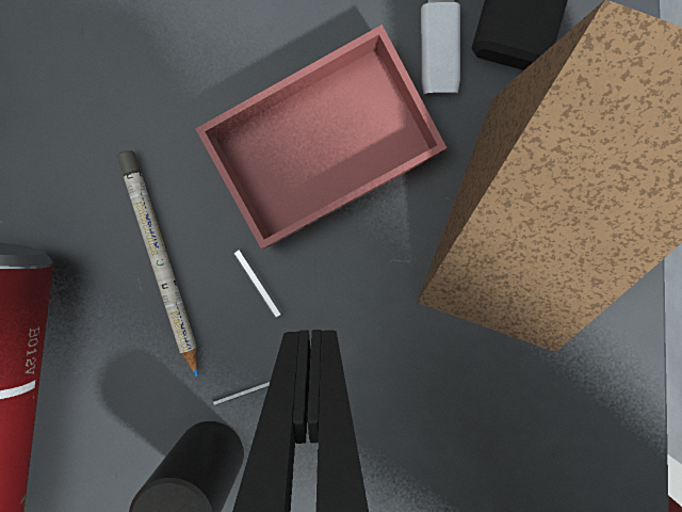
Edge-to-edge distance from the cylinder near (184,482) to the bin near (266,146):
8.7 centimeters
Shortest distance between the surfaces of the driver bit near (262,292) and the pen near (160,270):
2.9 centimeters
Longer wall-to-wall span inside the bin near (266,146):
8.4 centimeters
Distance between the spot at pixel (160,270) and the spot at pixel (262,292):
4.8 centimeters
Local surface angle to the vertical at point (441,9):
89 deg
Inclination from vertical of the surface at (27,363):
9 deg
